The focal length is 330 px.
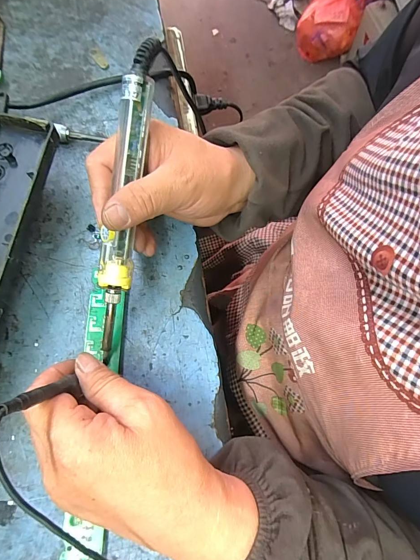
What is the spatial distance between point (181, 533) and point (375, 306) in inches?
7.32

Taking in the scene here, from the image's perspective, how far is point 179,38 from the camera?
1.385 feet

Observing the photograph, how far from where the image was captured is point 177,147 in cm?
24.5

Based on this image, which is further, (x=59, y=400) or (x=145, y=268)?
(x=145, y=268)

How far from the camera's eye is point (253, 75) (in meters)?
1.45

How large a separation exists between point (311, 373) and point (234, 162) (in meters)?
0.18

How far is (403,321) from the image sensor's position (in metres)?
0.20

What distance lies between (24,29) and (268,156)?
1.119ft

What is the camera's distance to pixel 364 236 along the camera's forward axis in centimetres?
20.8

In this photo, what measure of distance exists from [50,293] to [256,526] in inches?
9.78

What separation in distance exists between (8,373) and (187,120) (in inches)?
12.80

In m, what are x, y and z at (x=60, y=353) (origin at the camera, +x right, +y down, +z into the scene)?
(-0.133, 0.066, 0.283)

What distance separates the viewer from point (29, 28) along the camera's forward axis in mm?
393

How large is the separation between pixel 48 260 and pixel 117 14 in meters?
0.30

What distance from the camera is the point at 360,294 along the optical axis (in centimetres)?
23.6

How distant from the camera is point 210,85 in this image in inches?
54.79

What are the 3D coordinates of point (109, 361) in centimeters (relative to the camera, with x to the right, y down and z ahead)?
(-8.6, 7.1, 27.2)

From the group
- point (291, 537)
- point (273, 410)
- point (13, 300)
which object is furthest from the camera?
point (273, 410)

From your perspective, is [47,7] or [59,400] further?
[47,7]

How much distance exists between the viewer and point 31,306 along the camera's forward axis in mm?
295

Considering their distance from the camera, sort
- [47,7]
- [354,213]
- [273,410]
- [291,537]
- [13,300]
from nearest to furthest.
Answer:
[291,537] → [354,213] → [13,300] → [273,410] → [47,7]

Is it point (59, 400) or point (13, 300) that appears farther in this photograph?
point (13, 300)

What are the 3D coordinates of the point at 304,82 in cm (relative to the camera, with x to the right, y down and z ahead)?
(38.8, -80.8, 142.7)
